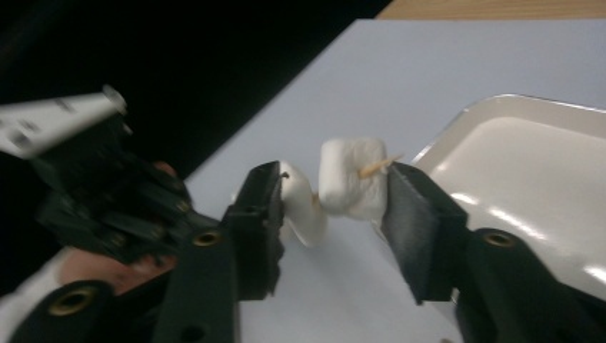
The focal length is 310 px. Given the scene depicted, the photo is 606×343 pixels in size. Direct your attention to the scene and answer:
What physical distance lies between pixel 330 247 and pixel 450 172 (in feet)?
0.38

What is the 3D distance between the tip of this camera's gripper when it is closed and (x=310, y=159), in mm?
249

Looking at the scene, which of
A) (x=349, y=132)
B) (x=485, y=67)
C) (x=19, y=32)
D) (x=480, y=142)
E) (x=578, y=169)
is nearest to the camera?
(x=578, y=169)

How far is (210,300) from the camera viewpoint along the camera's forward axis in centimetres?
5.2

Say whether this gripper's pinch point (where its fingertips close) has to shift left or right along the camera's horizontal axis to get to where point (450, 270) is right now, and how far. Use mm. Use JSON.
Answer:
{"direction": "right", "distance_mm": 28}

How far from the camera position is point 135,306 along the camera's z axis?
2.39 inches

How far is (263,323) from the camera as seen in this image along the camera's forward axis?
0.843 ft

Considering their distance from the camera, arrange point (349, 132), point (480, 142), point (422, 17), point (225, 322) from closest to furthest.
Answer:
point (225, 322) → point (480, 142) → point (349, 132) → point (422, 17)

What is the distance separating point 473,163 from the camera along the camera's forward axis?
0.24m

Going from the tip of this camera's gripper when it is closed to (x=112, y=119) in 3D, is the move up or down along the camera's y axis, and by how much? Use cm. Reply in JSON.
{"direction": "up", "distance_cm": 3.9}

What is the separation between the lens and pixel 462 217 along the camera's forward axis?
0.233ft

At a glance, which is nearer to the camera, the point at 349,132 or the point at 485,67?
the point at 485,67

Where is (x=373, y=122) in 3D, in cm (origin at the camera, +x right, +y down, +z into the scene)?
(7.8, -5.3, 33.9)

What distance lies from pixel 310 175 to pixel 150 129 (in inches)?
32.20

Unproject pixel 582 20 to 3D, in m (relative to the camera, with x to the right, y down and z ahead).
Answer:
(0.239, -0.129, 0.264)

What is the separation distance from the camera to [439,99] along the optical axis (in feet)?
1.00

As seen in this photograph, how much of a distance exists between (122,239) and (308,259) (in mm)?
147

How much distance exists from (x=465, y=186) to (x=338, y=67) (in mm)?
297

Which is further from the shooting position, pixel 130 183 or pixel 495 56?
pixel 495 56

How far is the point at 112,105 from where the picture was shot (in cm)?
18.5

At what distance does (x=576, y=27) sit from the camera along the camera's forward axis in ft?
0.86

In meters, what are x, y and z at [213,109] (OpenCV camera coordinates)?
(-0.284, -0.198, 0.995)

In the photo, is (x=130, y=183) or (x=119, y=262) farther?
(x=130, y=183)

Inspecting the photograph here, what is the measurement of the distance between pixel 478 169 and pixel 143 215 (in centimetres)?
24.5

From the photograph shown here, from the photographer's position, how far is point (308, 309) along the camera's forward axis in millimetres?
242

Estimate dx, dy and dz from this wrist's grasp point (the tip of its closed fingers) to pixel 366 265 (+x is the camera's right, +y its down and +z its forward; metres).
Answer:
(0.040, 0.065, 0.125)

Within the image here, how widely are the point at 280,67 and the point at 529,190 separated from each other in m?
0.86
